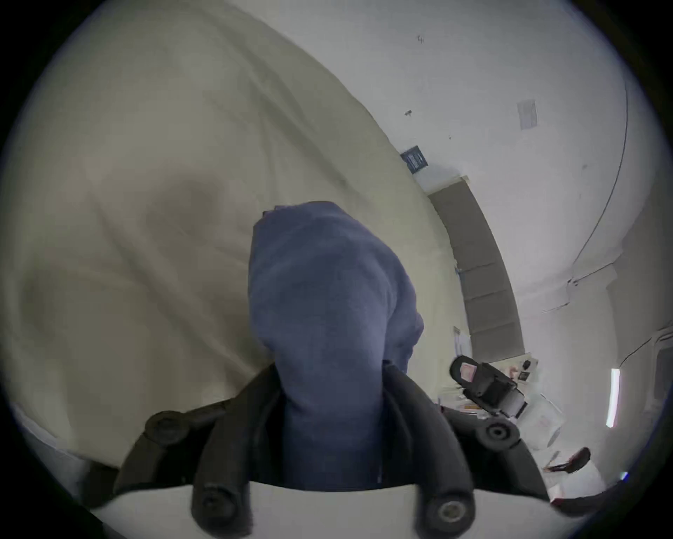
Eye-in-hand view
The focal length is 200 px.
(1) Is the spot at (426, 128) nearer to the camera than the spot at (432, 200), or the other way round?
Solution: spot at (426, 128)
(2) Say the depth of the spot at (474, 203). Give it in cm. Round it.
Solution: 100
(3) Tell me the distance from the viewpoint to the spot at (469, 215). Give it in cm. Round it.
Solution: 100
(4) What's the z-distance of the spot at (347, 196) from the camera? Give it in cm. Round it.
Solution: 25
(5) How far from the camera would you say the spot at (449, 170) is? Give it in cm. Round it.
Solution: 112
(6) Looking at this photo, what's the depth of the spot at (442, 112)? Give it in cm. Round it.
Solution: 76
